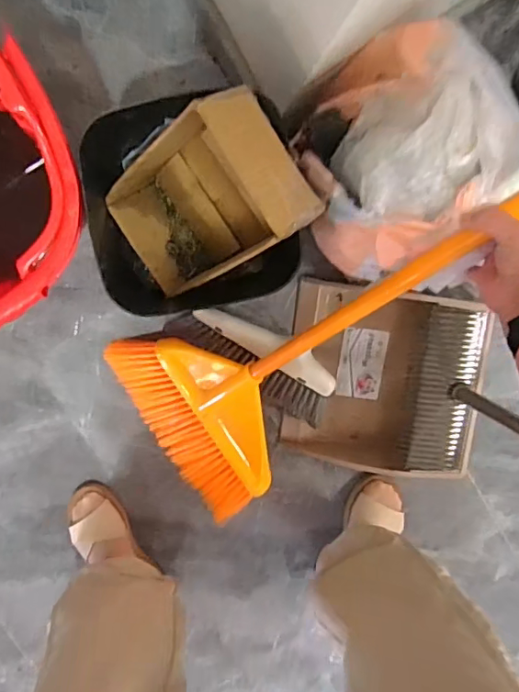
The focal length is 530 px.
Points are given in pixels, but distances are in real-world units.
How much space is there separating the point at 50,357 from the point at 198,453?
10.84 inches

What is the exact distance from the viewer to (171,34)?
73.4cm

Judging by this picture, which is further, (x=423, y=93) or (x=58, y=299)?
(x=58, y=299)

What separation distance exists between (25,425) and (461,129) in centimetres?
71.7

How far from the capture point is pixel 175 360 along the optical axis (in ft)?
2.38

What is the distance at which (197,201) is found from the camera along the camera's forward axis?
607mm

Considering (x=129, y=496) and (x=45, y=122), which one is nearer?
(x=45, y=122)

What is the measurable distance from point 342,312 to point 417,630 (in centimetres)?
35.2

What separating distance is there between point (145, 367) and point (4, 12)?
0.55m

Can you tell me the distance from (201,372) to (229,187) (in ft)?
0.87

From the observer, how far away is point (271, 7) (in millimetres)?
498

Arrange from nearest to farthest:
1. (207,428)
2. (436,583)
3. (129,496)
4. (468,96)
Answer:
(468,96)
(436,583)
(207,428)
(129,496)

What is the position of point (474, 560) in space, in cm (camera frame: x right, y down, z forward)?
(34.8, 35.2, 94.9)

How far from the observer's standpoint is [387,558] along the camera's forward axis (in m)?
0.76

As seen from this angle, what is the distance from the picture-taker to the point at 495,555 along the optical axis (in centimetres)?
96.7

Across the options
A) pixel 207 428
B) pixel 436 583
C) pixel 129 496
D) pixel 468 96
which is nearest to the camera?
pixel 468 96

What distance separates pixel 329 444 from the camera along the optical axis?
888 mm

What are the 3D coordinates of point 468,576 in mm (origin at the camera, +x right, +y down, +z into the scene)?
(339, 382, 954)

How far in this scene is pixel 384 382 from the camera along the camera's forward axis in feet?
2.89

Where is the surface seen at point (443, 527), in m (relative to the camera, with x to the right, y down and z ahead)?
(0.298, 0.299, 0.944)

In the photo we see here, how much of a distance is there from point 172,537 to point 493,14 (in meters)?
0.93

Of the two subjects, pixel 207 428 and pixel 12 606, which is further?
pixel 12 606

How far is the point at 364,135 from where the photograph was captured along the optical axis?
0.53 m
